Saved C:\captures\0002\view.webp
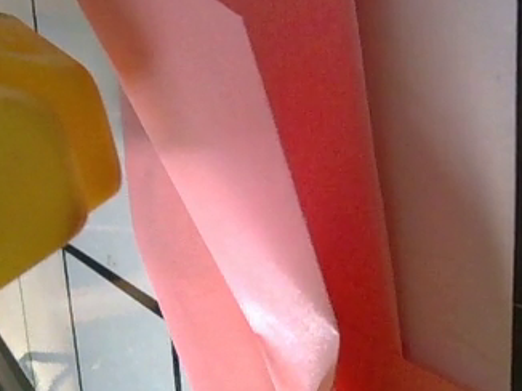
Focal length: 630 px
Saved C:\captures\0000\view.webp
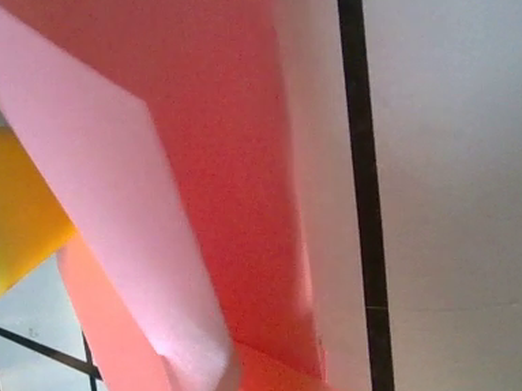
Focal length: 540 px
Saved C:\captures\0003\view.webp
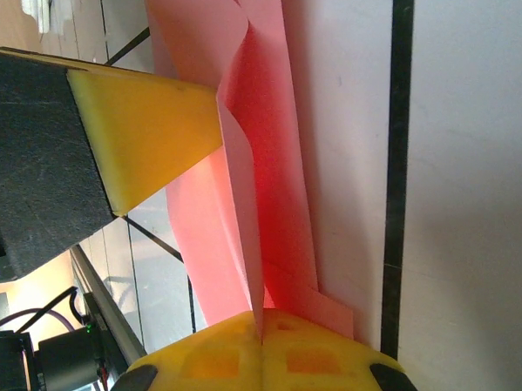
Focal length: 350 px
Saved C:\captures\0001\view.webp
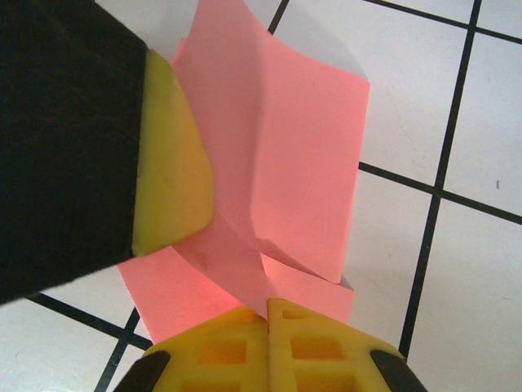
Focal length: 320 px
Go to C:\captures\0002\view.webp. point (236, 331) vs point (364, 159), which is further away point (236, 331)
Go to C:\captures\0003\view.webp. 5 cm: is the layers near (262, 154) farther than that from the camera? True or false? true
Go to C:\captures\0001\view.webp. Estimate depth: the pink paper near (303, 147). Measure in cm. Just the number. 14.6
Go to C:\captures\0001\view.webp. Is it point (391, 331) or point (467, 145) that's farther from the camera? point (467, 145)
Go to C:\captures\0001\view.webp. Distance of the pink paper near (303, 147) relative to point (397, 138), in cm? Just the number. 4.5
